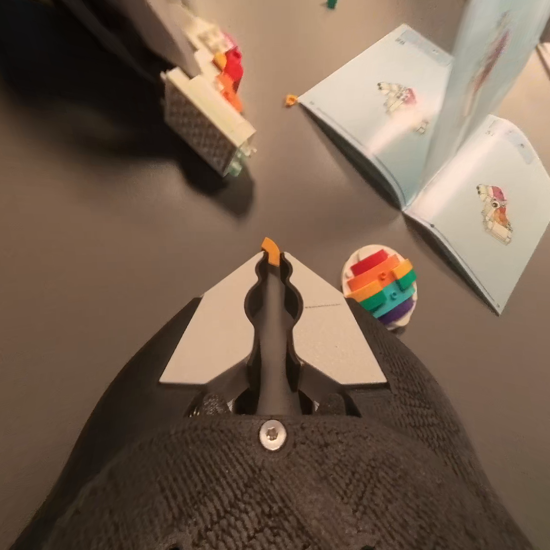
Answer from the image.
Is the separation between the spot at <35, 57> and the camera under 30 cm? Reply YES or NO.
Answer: YES
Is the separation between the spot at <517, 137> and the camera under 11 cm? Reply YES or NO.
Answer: NO
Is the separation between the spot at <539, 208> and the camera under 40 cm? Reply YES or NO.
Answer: YES
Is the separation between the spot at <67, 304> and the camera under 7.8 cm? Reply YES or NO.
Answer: NO
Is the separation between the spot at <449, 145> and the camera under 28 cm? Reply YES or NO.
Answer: YES
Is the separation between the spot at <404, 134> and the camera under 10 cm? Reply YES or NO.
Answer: NO
